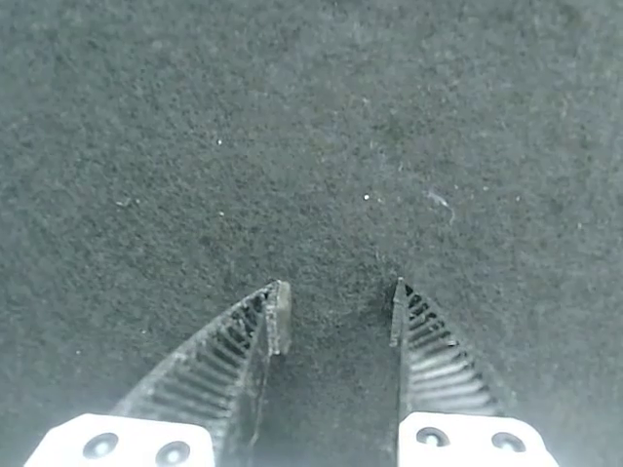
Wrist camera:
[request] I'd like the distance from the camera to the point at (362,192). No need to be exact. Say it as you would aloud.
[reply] one hundred twenty-five millimetres
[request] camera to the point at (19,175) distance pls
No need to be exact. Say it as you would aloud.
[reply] one hundred thirty-one millimetres
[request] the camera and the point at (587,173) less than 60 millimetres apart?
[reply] no
